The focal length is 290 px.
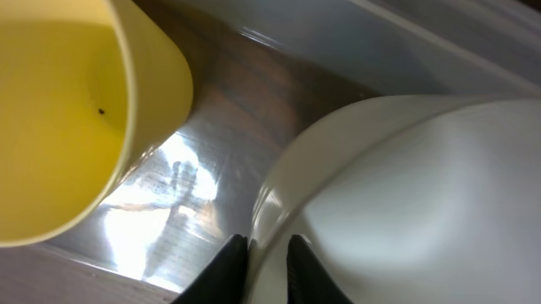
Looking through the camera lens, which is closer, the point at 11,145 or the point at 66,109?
the point at 11,145

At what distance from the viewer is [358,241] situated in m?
0.144

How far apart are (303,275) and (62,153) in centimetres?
10.3

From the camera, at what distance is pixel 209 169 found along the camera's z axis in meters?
0.162

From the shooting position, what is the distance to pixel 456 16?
147 millimetres

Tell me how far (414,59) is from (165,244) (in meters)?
0.175

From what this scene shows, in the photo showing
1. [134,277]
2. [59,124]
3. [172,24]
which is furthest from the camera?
[134,277]

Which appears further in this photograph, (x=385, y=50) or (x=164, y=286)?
(x=164, y=286)

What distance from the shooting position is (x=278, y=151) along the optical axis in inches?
6.32

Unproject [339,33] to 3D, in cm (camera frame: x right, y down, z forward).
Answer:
(3.5, -6.0, 14.6)

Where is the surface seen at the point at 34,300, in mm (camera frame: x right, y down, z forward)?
(-152, 96, 180)

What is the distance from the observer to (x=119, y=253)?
0.567 ft

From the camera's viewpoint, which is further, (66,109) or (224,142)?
(224,142)

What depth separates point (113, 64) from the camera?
0.143 m

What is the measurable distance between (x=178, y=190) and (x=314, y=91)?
94mm

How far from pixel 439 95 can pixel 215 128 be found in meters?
0.121

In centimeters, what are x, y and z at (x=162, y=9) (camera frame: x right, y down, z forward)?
(-5.3, -7.0, 13.9)

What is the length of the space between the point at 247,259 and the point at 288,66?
10.0 cm

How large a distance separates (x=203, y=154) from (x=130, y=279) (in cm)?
9.6

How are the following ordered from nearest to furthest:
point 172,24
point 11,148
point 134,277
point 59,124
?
point 11,148
point 59,124
point 172,24
point 134,277

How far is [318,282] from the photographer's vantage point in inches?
2.48

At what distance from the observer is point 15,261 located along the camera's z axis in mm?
172

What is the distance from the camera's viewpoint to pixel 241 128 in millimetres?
156
